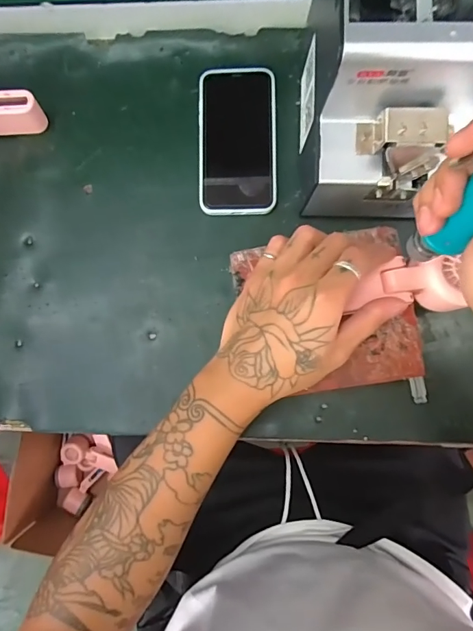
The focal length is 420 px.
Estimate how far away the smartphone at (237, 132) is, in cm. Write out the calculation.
Opposite edges: (238, 68), (237, 215)
Actual size across the line of sight ≈ 14.4 cm
Size in pixels = sqrt((238 - 237)^2 + (215 - 68)^2) = 147 px
Depth = focal length * actual size / size in pixels = 420 * 14.4 / 147 = 41.1 cm
